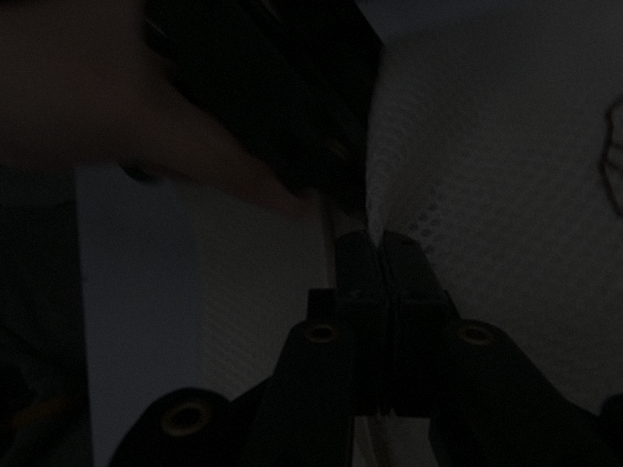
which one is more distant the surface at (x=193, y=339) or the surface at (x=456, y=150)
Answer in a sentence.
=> As for the surface at (x=193, y=339) and the surface at (x=456, y=150), the farther away is the surface at (x=193, y=339).
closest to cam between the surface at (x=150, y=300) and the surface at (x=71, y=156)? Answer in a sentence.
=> Comparing how far the surface at (x=150, y=300) and the surface at (x=71, y=156) are from the camera, the nearer is the surface at (x=71, y=156).
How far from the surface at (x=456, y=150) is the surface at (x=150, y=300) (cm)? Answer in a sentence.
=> The segment joining the surface at (x=150, y=300) and the surface at (x=456, y=150) has a length of 16 centimetres.
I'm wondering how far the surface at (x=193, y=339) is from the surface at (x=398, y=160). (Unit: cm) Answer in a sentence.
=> The direct distance between the surface at (x=398, y=160) and the surface at (x=193, y=339) works out to 14 centimetres.
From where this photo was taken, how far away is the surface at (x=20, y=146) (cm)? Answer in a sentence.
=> The range from the camera to the surface at (x=20, y=146) is 14 centimetres.
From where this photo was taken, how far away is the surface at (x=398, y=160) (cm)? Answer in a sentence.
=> The camera sees the surface at (x=398, y=160) at a depth of 13 centimetres.
